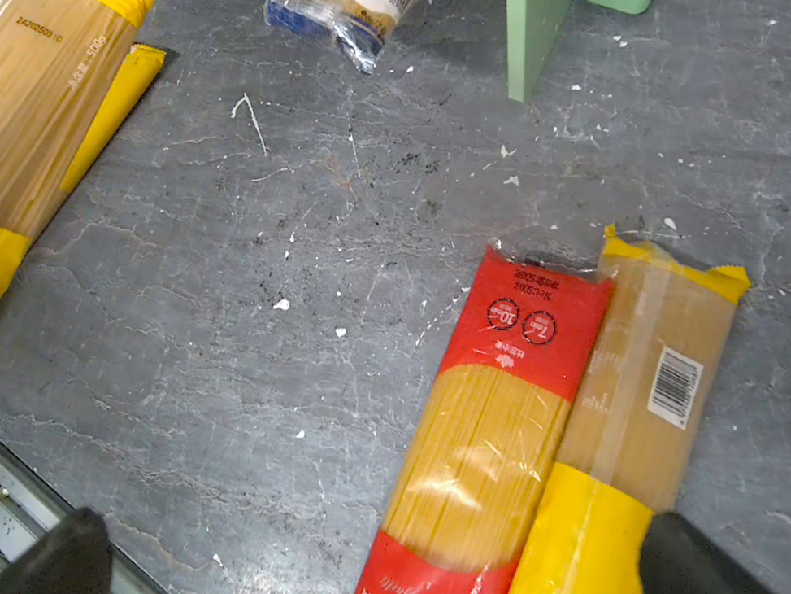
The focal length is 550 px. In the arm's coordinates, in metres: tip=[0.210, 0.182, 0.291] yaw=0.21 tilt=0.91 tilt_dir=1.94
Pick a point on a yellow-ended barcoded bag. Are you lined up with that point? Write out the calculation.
Yellow-ended barcoded bag: at (645, 411)
Going straight down, the gripper lands at: (470, 505)
Offset right in the picture ≈ 0.104 m
Offset up in the picture ≈ 0.046 m
Picture right, in the arm's axes = (cos(yaw), sin(yaw)) = (cos(0.21), sin(0.21)) = (0.978, 0.208)
Picture up, in the arm's axes = (-sin(yaw), cos(yaw)) = (-0.208, 0.978)
Move = offset right × picture right + offset up × picture up = 0.104 × (0.978, 0.208) + 0.046 × (-0.208, 0.978) = (0.092, 0.067) m
Target = tip + move = (0.210, 0.182) + (0.092, 0.067) = (0.302, 0.249) m
Length of the move = √(0.092² + 0.067²) = 0.114 m
Lined up (within 0.02 m)? 0.114 ≥ 0.02, so no
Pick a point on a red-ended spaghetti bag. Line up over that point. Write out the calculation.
Red-ended spaghetti bag: at (484, 452)
Going straight down, the gripper lands at: (470, 505)
Offset right in the picture ≈ 0.011 m
Offset up in the picture ≈ 0.026 m
Picture right, in the arm's axes = (cos(yaw), sin(yaw)) = (cos(0.21), sin(0.21)) = (0.978, 0.208)
Picture up, in the arm's axes = (-sin(yaw), cos(yaw)) = (-0.208, 0.978)
Move = offset right × picture right + offset up × picture up = 0.011 × (0.978, 0.208) + 0.026 × (-0.208, 0.978) = (0.005, 0.028) m
Target = tip + move = (0.210, 0.182) + (0.005, 0.028) = (0.215, 0.210) m
Length of the move = √(0.005² + 0.028²) = 0.028 m
Lined up before the move (within 0.02 m)? 0.028 ≥ 0.02, so no
